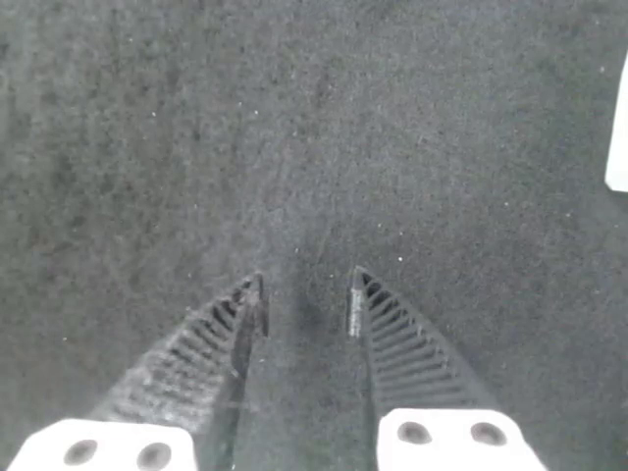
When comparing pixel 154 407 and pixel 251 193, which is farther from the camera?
pixel 251 193

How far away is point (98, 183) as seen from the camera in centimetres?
13.9

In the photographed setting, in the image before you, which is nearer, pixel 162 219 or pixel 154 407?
pixel 154 407

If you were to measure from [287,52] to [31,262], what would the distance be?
0.10m

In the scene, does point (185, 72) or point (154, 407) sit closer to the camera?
point (154, 407)

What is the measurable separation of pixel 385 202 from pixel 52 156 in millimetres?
104

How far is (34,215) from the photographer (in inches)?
5.52

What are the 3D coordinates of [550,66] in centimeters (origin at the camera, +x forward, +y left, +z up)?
(13.2, -7.2, 4.8)

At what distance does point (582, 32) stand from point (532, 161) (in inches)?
1.61

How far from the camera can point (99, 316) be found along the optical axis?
0.458ft

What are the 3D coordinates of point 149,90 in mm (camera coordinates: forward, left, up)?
(138, 49, 43)

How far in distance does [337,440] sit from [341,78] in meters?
0.11

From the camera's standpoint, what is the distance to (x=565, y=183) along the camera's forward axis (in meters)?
0.13

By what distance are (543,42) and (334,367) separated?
115 mm

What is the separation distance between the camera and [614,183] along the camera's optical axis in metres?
0.13

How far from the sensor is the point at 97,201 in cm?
13.9

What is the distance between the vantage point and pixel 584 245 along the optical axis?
133 millimetres

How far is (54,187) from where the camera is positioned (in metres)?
0.14

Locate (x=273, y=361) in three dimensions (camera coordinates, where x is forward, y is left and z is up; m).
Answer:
(0.137, 0.011, -0.041)

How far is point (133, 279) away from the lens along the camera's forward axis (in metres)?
0.14

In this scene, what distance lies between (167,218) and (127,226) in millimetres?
13
